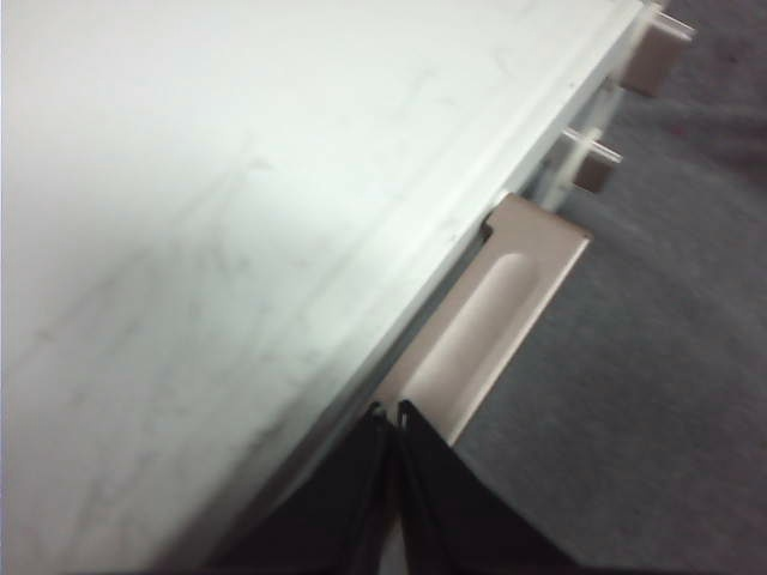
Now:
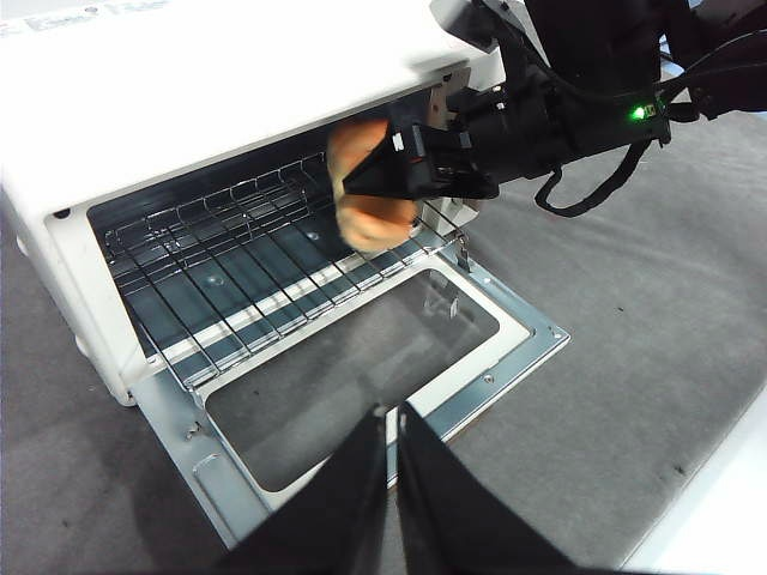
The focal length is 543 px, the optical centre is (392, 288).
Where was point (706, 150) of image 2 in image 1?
out of view
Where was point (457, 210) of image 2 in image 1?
[557, 193]
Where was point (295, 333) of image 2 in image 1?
hidden
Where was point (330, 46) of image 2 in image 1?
[315, 49]
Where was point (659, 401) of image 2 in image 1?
out of view
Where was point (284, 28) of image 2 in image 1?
[199, 24]
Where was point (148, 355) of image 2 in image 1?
out of view
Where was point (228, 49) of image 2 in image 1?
[96, 145]
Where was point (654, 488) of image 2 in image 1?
out of view
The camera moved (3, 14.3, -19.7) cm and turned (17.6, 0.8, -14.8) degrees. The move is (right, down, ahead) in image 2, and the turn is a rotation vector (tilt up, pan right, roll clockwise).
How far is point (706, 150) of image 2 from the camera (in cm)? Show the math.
Same point in image 1: out of view, so can't triangulate
Depth by eye ≈ 72.5 cm
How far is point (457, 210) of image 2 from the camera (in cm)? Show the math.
Same point in image 1: (557, 193)
Lens distortion: small
Without the rotation = (557, 193) rotated by (-17.6, -0.8, 14.8) degrees = (547, 404)
Shift in y = 404 − 210 = 194 px
Pixels from centre = 404 − 288 = 116 px
Depth = (focal length × move down − pixels from centre × move ahead) / shift = (543 × 14.3 − 116 × (-19.7)) / 194 = (7764.9 − (-2285.2)) / 194 = 10050.1 / 194 = 51.8 cm
